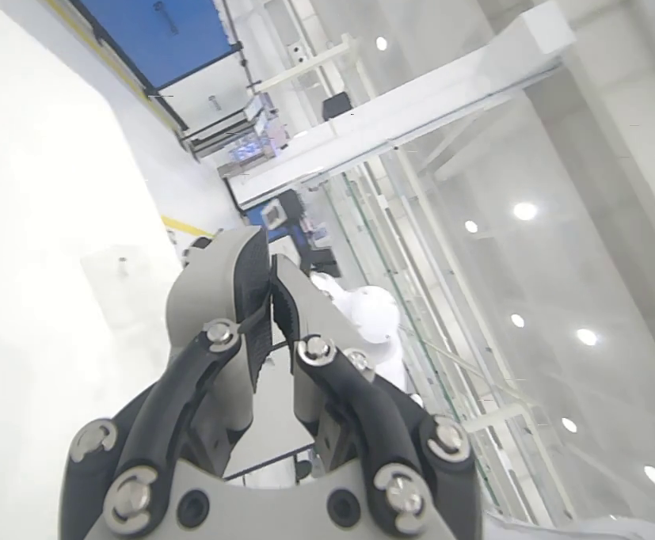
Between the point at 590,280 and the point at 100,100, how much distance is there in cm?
407.1

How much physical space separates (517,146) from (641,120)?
85.1cm

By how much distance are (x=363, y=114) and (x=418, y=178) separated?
4.960 feet

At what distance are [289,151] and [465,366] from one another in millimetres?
3372

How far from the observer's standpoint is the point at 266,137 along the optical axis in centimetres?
337.9

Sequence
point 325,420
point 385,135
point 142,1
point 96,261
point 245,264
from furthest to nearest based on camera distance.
point 385,135
point 142,1
point 96,261
point 245,264
point 325,420

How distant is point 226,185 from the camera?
11.685 ft

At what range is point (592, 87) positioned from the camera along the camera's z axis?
2.89m

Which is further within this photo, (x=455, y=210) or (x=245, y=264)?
(x=455, y=210)

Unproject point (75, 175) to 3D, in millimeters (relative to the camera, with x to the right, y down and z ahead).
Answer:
(-323, -121, 391)

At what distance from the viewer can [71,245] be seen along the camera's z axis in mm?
339

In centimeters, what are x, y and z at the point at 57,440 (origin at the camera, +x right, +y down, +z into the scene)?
(-20.6, 12.9, 24.7)

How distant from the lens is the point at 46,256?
0.976 feet

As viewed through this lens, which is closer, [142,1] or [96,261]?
[96,261]

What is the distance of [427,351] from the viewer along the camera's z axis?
4.95m

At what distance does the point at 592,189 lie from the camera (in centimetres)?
333.3

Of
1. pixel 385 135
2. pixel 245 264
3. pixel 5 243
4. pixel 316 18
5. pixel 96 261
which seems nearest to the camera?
pixel 245 264

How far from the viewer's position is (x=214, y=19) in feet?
6.43

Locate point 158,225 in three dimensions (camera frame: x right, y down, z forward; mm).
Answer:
(-299, -78, 568)

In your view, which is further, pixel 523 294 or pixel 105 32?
pixel 523 294

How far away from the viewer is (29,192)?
0.991ft

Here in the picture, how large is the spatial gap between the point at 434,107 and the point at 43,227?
347.5 cm

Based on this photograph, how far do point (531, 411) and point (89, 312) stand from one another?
5.18 metres
